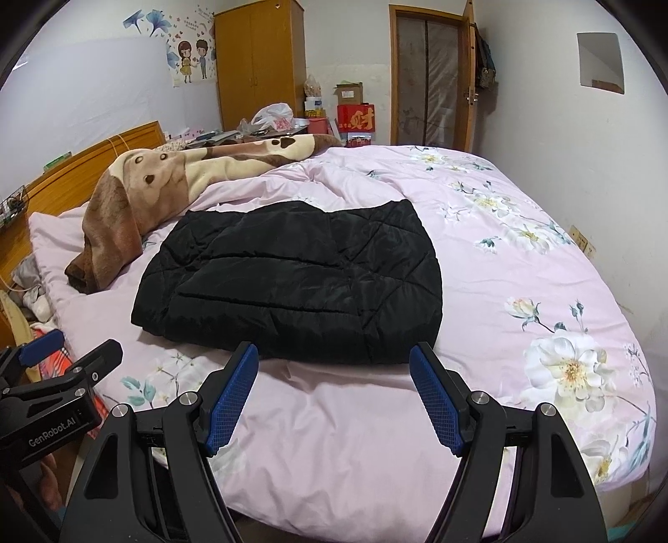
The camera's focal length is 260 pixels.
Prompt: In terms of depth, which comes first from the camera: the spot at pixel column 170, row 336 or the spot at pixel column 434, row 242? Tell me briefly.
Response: the spot at pixel column 170, row 336

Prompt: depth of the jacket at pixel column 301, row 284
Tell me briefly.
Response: 33.5 cm or so.

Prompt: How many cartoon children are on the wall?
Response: There are two cartoon children on the wall.

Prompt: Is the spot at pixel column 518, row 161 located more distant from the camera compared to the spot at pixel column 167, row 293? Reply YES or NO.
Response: YES

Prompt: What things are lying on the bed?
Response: Folded black quilted item, brown patterned blanket, pale pink floral bedding.

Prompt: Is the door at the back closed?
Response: No, it's open.

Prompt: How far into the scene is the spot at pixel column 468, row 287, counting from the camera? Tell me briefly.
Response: Its depth is about 44.0 cm.

